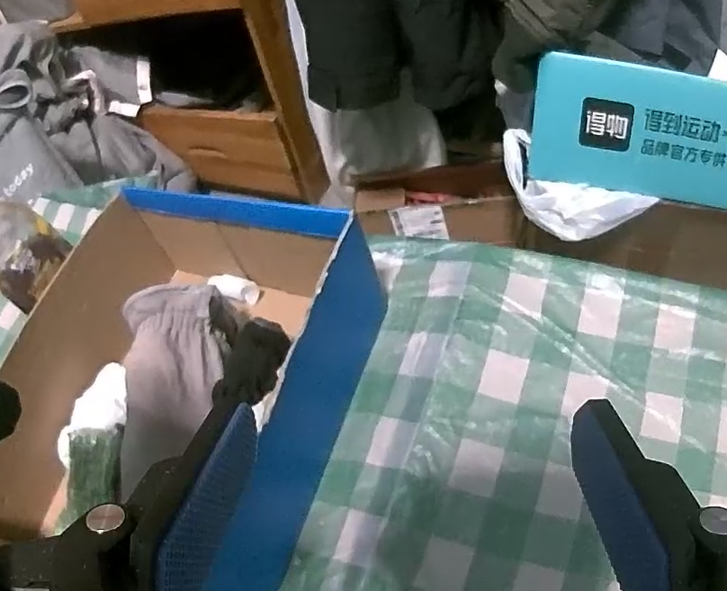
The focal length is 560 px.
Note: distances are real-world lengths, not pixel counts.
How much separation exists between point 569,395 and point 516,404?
3.8cm

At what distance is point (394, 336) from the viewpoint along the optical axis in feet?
1.350

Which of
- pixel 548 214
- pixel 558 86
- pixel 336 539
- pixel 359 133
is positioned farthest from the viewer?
pixel 359 133

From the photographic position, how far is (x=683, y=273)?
0.585 m

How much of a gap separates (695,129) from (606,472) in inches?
18.76

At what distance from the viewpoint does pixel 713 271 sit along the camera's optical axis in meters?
0.570

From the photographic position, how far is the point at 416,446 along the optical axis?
0.351 meters

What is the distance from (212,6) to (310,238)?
542 mm

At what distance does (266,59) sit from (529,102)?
1.374ft

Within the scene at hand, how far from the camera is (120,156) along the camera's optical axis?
946mm

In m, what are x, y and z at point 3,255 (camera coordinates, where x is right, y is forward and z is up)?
(-0.296, 0.384, 0.029)

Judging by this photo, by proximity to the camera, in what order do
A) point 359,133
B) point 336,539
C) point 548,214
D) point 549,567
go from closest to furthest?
point 549,567
point 336,539
point 548,214
point 359,133

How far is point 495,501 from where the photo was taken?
12.89 inches

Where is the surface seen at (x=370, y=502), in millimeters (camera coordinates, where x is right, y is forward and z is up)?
(2, 336, -131)

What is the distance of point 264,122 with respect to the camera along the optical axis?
88.7 centimetres

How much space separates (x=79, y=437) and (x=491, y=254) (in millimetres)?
347

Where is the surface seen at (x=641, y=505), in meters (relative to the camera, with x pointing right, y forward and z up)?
(0.044, 0.077, -0.034)

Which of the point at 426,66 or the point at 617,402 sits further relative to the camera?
the point at 426,66

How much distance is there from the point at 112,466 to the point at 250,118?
69.3 cm

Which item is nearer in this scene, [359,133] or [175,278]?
[175,278]

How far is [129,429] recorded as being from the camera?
338 mm

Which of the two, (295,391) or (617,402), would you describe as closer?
(295,391)

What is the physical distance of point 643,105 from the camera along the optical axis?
1.476ft
